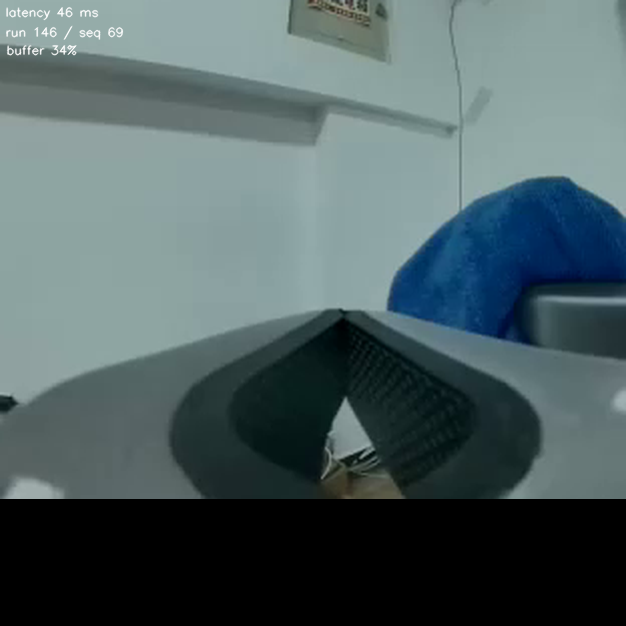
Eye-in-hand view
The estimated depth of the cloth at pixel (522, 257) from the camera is 4.6 in.
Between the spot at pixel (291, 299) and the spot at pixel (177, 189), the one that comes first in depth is the spot at pixel (177, 189).
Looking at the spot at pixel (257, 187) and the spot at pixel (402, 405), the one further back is the spot at pixel (257, 187).
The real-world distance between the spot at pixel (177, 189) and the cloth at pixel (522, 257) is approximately 39.7 in.
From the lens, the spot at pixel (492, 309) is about 4.9 in away.
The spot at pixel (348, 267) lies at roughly 44.3 in from the camera.
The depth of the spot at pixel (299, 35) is 35.6 in.
